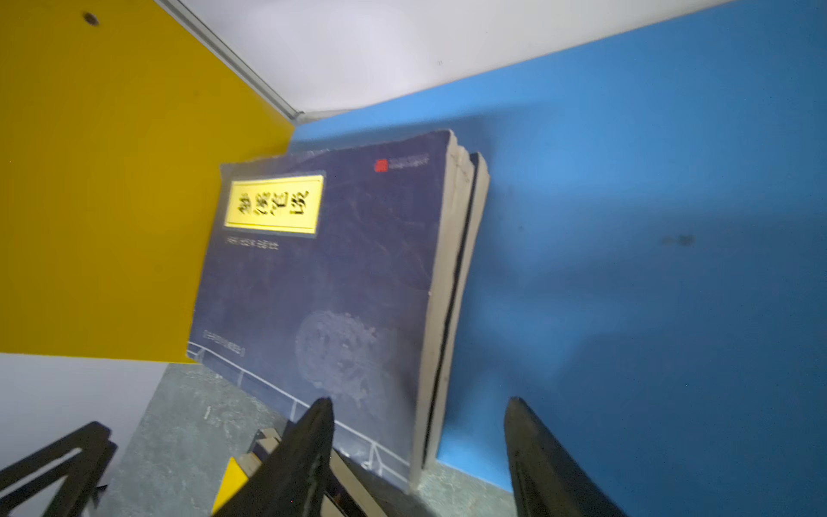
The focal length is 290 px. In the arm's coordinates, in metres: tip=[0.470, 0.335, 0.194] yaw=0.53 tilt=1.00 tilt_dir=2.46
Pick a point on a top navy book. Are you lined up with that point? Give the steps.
Top navy book: at (308, 320)
Where the gripper would land if lowered straight down: (435, 413)
Offset right in the picture ≈ -0.062 m
Offset up in the picture ≈ 0.036 m
Picture right, in the arm's axes = (cos(yaw), sin(yaw)) = (cos(0.53), sin(0.53)) = (0.863, 0.506)
Picture up, in the arm's axes = (-sin(yaw), cos(yaw)) = (-0.506, 0.863)
Move = offset right × picture right + offset up × picture up = -0.062 × (0.863, 0.506) + 0.036 × (-0.506, 0.863) = (-0.072, 0.000) m
New position = tip + move = (0.470, 0.335) + (-0.072, 0.000) = (0.398, 0.335) m
Length of the move = √((-0.072)² + 0.000²) = 0.072 m
Lined up (within 0.02 m)? 0.072 ≥ 0.02, so no
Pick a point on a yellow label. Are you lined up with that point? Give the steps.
Yellow label: at (274, 205)
Where the gripper would land if lowered straight down: (435, 413)
Offset right in the picture ≈ -0.093 m
Offset up in the picture ≈ 0.102 m
Picture right, in the arm's axes = (cos(yaw), sin(yaw)) = (cos(0.53), sin(0.53)) = (0.863, 0.506)
Picture up, in the arm's axes = (-sin(yaw), cos(yaw)) = (-0.506, 0.863)
Move = offset right × picture right + offset up × picture up = -0.093 × (0.863, 0.506) + 0.102 × (-0.506, 0.863) = (-0.132, 0.041) m
New position = tip + move = (0.470, 0.335) + (-0.132, 0.041) = (0.338, 0.376) m
Length of the move = √((-0.132)² + 0.041²) = 0.138 m
Lined up (within 0.02 m)? 0.138 ≥ 0.02, so no
